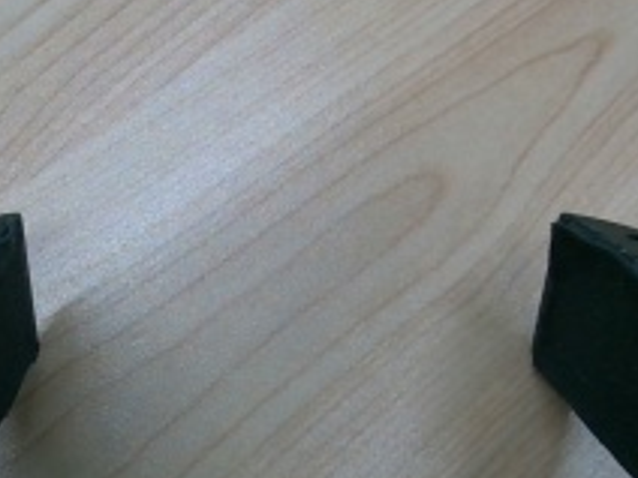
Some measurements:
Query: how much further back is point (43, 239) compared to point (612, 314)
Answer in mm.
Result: 23 mm
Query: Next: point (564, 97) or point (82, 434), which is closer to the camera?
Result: Point (82, 434)
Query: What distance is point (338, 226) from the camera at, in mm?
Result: 113 mm
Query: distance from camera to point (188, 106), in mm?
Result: 121 mm
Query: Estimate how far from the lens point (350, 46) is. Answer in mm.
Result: 131 mm
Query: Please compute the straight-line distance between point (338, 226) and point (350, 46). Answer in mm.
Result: 40 mm
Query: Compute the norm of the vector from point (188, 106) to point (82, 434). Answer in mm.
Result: 62 mm
